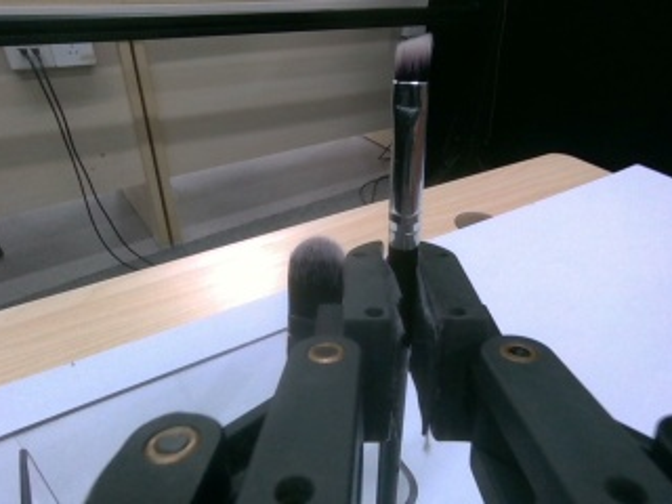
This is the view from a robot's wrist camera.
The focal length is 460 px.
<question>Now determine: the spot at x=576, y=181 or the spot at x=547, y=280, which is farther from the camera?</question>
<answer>the spot at x=576, y=181</answer>
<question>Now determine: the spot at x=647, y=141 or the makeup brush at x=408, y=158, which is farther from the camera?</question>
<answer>the spot at x=647, y=141</answer>
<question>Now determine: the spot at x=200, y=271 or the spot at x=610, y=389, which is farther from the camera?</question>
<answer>the spot at x=200, y=271</answer>
